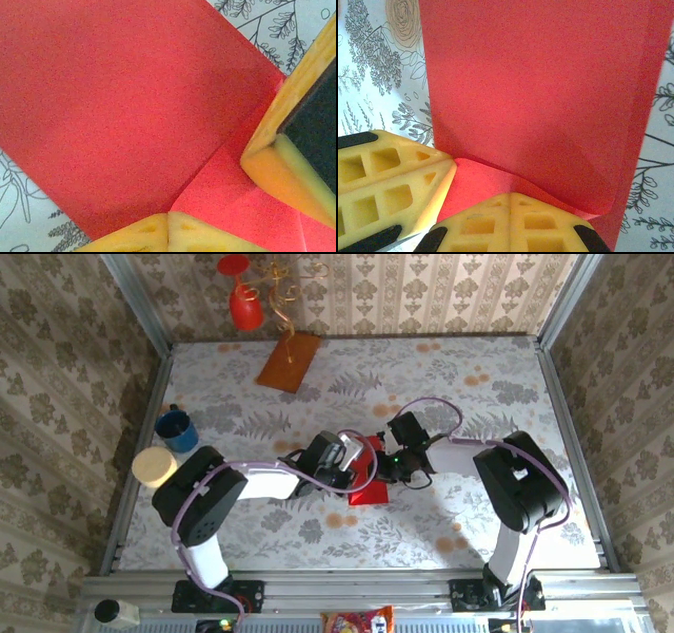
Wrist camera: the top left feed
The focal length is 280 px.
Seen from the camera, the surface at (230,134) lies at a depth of 10.9cm.
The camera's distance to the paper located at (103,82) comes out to 10.6cm.
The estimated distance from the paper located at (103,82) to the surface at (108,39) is 1.8cm.
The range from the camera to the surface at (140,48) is 11.1cm.
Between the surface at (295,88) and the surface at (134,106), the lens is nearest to the surface at (295,88).
